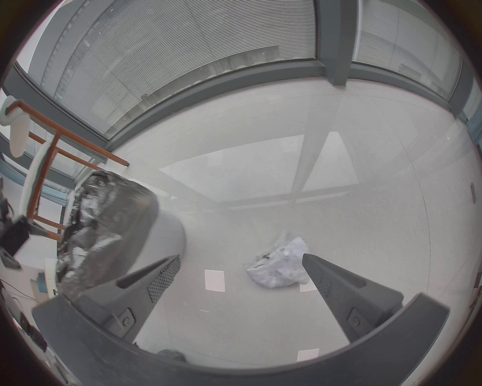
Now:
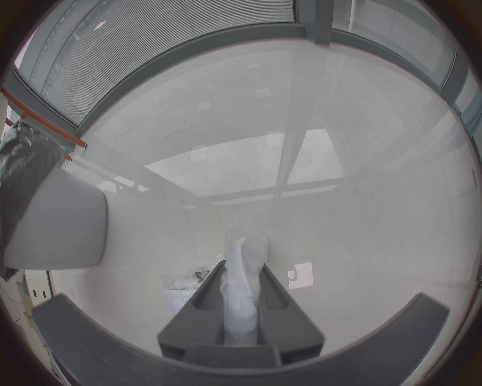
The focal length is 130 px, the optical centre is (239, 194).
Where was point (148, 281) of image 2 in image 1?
[230, 274]
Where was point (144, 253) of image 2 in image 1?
[228, 257]
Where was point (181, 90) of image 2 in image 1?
[237, 136]
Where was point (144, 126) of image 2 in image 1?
[210, 164]
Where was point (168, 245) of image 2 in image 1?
[247, 251]
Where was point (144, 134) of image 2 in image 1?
[213, 172]
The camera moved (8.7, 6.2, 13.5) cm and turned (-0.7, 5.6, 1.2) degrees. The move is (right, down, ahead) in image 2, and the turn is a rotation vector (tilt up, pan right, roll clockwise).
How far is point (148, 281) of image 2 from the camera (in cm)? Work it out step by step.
Match in image 1: (230, 274)
Lens distortion: too large to triangulate
Estimated depth ≈ 14.3 cm
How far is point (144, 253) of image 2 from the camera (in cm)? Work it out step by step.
Match in image 1: (228, 257)
Lens distortion: too large to triangulate
Estimated depth ≈ 15.5 cm
